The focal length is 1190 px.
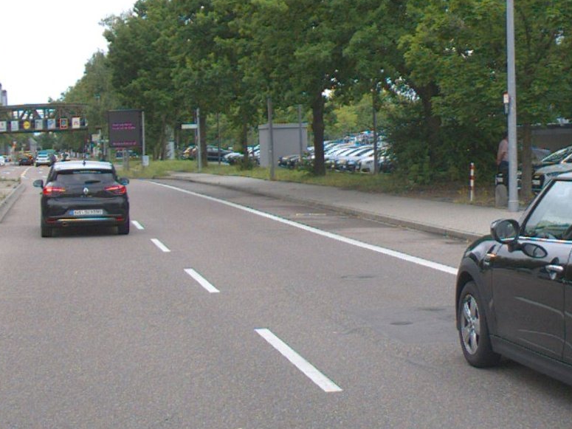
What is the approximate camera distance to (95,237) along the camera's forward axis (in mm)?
24409

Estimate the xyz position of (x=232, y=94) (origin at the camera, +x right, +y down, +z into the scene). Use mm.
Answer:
(-2988, -6372, 66656)

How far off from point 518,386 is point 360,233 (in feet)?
51.4

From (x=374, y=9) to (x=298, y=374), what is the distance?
29.9m

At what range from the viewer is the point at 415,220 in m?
25.1

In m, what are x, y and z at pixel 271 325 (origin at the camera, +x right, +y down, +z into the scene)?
(-0.13, 0.99, 11.28)

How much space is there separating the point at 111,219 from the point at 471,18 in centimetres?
910

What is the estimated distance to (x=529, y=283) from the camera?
764cm

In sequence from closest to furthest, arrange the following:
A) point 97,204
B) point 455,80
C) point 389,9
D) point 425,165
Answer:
point 97,204 < point 455,80 < point 389,9 < point 425,165

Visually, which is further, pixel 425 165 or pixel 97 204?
pixel 425 165

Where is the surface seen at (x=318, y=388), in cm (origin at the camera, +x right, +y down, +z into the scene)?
(22, 111, 807)

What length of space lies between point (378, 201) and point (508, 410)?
25305 mm

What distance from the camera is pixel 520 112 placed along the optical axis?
2685 centimetres

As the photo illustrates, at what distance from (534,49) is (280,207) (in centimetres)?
974

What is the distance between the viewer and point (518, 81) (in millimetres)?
28894

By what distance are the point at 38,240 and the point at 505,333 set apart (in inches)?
665

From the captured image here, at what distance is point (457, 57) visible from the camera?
105 feet

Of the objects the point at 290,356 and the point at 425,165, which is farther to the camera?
the point at 425,165

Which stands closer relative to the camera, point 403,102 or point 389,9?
point 389,9

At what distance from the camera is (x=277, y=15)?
3633 centimetres

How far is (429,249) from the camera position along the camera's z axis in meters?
19.3

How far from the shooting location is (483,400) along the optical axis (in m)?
7.52

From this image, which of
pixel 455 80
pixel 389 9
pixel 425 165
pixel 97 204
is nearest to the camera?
pixel 97 204
